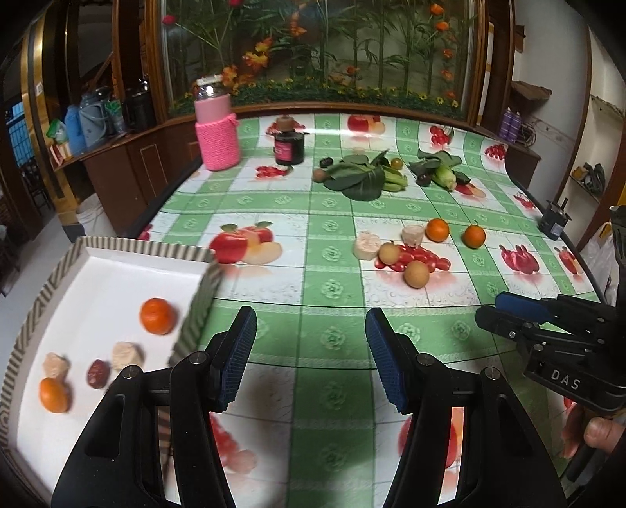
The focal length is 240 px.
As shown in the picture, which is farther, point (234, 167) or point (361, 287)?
point (234, 167)

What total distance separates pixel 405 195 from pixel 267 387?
33.6 centimetres

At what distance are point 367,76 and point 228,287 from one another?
1.301 meters

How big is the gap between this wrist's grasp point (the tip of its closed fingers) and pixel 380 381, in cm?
8.9

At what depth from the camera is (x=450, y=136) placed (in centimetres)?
48.2

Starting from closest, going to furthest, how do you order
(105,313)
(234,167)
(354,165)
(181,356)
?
(181,356), (105,313), (354,165), (234,167)

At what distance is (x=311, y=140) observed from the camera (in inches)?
20.19

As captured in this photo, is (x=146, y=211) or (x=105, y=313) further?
(x=146, y=211)

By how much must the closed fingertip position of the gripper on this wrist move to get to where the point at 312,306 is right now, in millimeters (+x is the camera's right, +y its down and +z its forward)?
(2, 11, 86)

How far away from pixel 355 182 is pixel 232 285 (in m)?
0.231

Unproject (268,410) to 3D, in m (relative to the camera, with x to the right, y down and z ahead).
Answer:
(-0.030, 0.112, 0.147)

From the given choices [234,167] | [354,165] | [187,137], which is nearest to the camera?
[354,165]

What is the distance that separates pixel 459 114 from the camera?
105.3 centimetres

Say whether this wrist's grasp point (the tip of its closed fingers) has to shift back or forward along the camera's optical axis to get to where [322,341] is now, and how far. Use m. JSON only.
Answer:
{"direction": "forward", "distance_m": 0.061}

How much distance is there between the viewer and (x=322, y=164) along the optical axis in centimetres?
41.1

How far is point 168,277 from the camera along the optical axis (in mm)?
224

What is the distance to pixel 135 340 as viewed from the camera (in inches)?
6.60

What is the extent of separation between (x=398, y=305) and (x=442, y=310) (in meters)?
0.048

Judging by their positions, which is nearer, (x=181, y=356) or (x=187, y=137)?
(x=181, y=356)

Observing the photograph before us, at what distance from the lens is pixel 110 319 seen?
0.178 m

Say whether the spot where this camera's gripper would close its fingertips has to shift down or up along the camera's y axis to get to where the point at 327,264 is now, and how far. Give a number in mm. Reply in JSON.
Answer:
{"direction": "up", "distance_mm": 25}

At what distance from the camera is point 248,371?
0.555 feet

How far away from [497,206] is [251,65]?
1.191 meters

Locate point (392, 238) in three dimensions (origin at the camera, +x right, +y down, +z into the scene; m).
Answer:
(0.101, -0.022, 0.284)

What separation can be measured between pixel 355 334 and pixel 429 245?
0.517 feet

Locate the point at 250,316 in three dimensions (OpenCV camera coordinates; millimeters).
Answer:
(-29, 29, 111)

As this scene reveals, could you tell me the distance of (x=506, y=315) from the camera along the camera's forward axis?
12.3 centimetres
